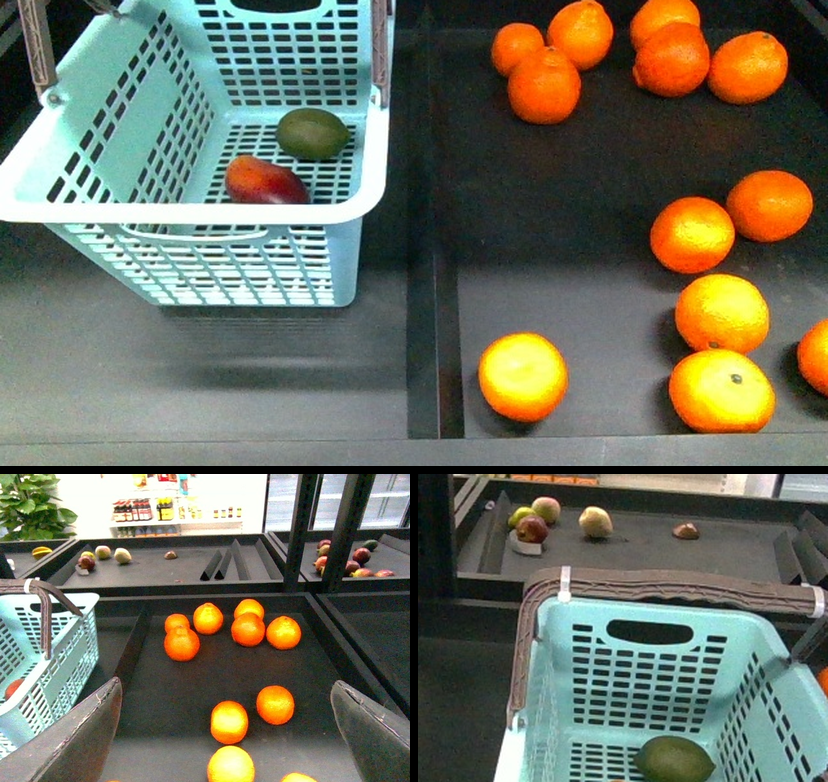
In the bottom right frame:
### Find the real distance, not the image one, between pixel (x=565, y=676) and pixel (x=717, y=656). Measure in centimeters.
19.2 centimeters

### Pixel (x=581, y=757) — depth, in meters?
0.681 meters

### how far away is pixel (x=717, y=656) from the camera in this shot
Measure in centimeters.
68.1 centimeters

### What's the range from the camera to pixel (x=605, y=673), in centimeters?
69.2 centimeters

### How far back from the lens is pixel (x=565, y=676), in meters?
0.686 meters

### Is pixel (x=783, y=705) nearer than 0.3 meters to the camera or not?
no

